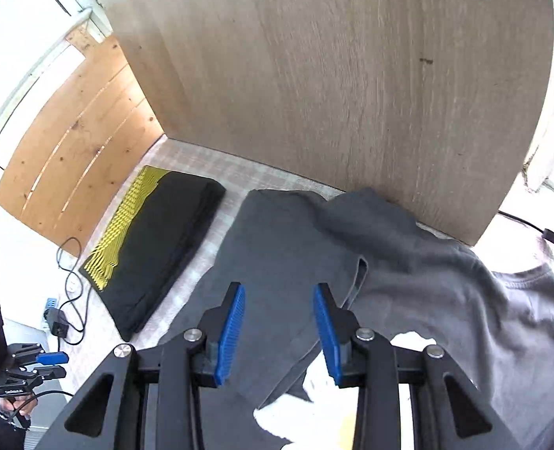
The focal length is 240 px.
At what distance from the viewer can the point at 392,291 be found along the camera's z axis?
0.601ft

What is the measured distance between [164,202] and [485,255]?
406mm

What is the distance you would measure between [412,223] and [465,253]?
0.191 feet

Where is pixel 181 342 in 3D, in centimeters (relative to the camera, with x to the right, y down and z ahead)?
(-3.2, 4.0, 7.0)

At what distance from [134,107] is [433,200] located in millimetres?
572

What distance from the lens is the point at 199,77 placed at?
24.5 centimetres

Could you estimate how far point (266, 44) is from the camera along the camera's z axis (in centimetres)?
16.2

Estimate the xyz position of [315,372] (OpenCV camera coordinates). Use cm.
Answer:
(3.3, 12.7, 18.0)

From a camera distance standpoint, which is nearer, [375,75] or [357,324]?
[357,324]

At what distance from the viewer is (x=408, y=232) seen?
0.188m

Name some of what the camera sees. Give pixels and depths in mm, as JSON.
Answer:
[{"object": "wooden board", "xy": [336, 82], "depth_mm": 157}]

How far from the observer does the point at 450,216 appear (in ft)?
0.563

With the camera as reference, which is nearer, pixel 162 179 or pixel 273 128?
pixel 273 128

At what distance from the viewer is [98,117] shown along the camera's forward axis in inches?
14.72

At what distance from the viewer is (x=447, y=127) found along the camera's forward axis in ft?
0.406

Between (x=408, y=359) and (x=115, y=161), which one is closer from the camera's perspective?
(x=408, y=359)

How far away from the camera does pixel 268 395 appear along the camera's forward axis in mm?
179

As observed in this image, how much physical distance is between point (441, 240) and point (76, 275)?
0.624m
